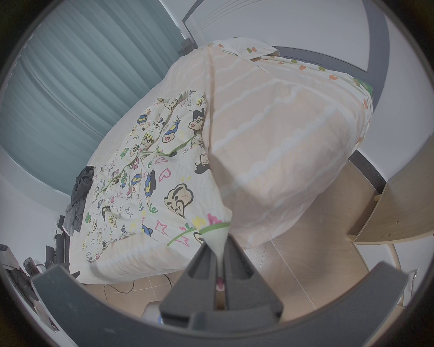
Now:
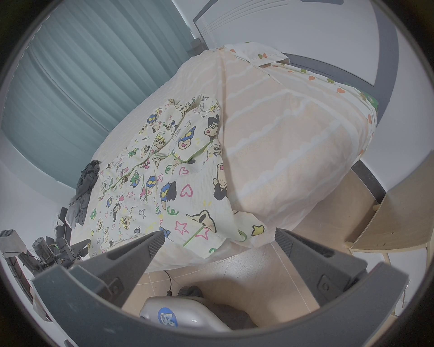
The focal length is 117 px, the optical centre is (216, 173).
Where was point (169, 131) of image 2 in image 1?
[157, 129]
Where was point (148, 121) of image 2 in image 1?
[138, 122]
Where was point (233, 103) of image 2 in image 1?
[221, 96]
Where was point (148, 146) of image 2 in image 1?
[137, 145]
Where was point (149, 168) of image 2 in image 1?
[138, 167]
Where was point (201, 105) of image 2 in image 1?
[189, 98]
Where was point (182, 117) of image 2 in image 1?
[170, 113]
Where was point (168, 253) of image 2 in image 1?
[158, 256]
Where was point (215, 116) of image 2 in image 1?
[200, 109]
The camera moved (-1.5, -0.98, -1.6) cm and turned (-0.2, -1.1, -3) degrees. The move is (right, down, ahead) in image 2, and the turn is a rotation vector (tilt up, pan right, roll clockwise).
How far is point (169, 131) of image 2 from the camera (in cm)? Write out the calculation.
Match in image 1: (157, 129)
Lens distortion: too large to triangulate
Depth by eye ~ 33.0 cm
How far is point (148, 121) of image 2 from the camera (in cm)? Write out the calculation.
Match in image 1: (138, 122)
Lens distortion: too large to triangulate
Depth by eye ~ 40.6 cm
